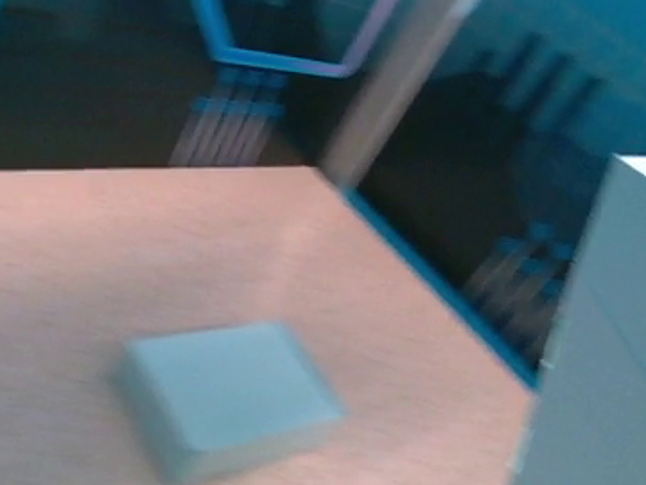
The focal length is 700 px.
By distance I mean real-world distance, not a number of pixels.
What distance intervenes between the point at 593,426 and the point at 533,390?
658 millimetres

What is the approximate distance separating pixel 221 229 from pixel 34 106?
0.231 meters

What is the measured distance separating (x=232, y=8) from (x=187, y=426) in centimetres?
43.4

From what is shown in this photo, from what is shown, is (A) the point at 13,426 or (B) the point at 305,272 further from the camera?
(B) the point at 305,272

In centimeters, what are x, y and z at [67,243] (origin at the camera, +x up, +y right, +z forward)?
(-0.1, -23.1, 61.3)

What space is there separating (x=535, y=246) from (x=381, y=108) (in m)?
0.272

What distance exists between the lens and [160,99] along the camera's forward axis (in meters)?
0.723

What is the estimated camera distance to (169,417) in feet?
1.537

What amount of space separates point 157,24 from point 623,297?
22.03 inches

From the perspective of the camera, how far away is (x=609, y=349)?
0.209m

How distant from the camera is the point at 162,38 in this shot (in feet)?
2.211

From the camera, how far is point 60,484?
43.1 cm

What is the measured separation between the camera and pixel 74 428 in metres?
0.469

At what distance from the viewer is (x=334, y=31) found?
0.833m

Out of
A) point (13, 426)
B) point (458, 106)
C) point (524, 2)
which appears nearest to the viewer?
point (13, 426)

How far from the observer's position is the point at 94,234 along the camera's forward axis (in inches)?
25.32

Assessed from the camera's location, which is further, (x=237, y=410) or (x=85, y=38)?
(x=85, y=38)

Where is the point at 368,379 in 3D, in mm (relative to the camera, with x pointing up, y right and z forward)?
(-134, 44, 684)

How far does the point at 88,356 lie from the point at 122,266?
12.1 centimetres

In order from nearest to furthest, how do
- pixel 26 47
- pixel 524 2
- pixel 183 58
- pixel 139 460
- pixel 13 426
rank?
pixel 13 426 → pixel 139 460 → pixel 26 47 → pixel 183 58 → pixel 524 2

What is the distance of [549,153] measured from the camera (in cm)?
84.4

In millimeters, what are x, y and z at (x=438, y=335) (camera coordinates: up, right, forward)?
(-106, 131, 813)

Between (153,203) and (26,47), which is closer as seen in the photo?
(26,47)
